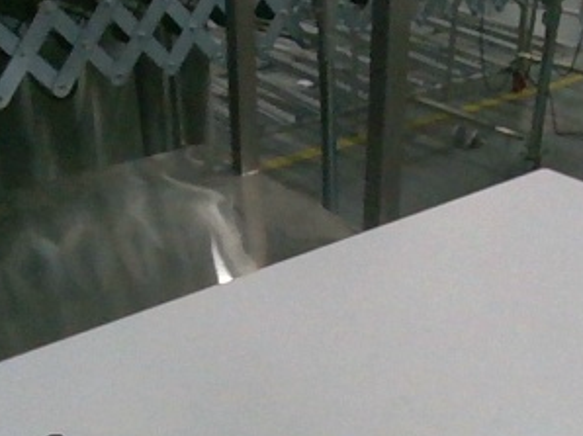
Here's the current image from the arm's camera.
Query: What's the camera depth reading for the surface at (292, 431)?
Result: ~43.4 centimeters
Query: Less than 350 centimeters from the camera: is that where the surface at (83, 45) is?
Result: Yes
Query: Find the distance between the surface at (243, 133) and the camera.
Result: ~139.4 centimeters
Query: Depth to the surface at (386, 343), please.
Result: ~51.4 centimeters
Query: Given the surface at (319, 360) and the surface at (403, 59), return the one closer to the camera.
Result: The surface at (319, 360)
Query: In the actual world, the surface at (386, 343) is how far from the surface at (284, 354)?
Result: ~6.8 centimeters
